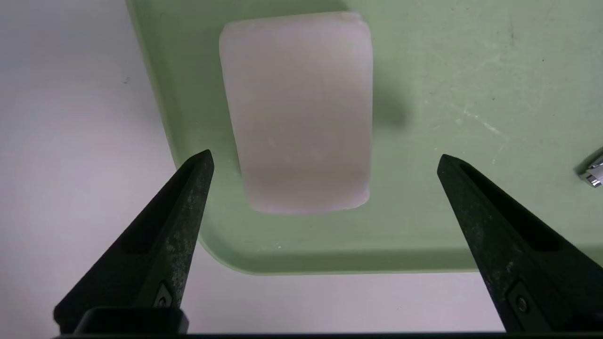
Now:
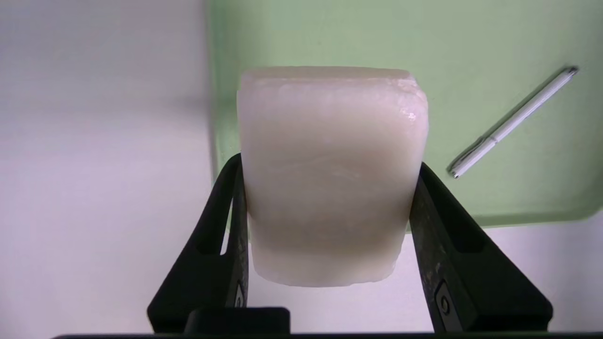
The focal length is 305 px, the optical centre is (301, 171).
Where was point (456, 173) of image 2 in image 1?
[595, 179]
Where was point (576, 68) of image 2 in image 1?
out of view
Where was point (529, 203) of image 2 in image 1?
out of view
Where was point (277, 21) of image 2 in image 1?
out of view
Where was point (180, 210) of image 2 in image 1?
hidden
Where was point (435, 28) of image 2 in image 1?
out of view
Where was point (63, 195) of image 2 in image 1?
[17, 208]
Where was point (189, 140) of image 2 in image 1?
[141, 136]
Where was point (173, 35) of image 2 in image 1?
out of view
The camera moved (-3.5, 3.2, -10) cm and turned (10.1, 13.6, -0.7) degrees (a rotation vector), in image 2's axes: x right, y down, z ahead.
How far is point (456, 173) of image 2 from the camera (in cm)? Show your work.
Same point in image 1: (595, 179)
Lens distortion: small
Without the rotation = (595, 179) rotated by (-10.1, -13.6, 0.7) degrees = (483, 231)
Disparity in y = 231 − 173 = 58 px
Pixels from centre = 231 − 171 = 60 px
Depth = (focal length × move down − pixels from centre × move ahead) ÷ disparity = (305 × 3.2 − 60 × (-10)) ÷ 58 = (976 − (-600)) ÷ 58 = 1576 ÷ 58 = 27.2 cm
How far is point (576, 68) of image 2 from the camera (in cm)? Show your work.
Same point in image 1: out of view, so can't triangulate
Estimated depth ≈ 27.1 cm
